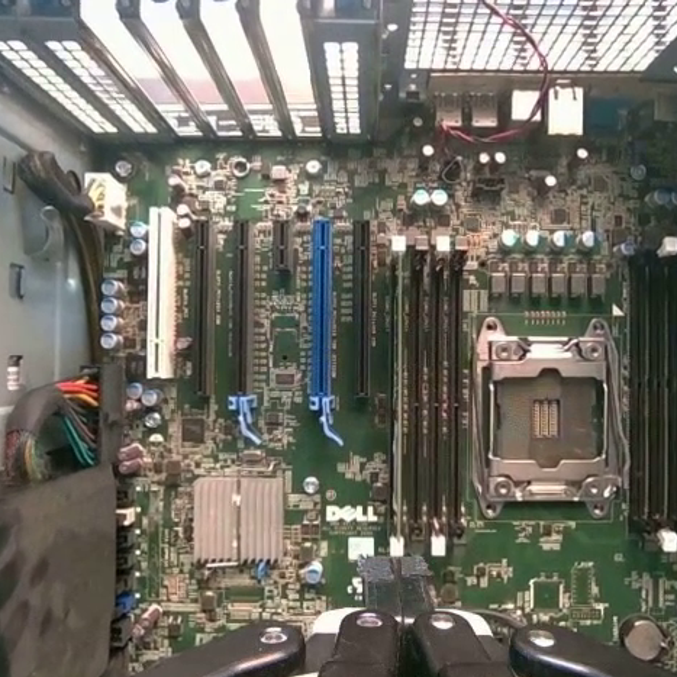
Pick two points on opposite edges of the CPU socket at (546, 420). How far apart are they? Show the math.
True size ≈ 8.4 cm
Edges: (546, 337), (546, 500)
Apparent size = 500 - 337 = 163 px
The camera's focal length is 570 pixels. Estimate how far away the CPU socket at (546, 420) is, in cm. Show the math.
Distance = focal length × true size / apparent size = 570 × 8.4 / 163 = 29.4 cm
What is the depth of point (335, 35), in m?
0.201
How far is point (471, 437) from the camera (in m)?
0.297
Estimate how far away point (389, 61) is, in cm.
25.6
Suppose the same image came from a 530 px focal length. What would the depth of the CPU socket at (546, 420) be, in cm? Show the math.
Distance = focal length × true size / apparent size = 530 × 8.4 / 163 = 27.3 cm
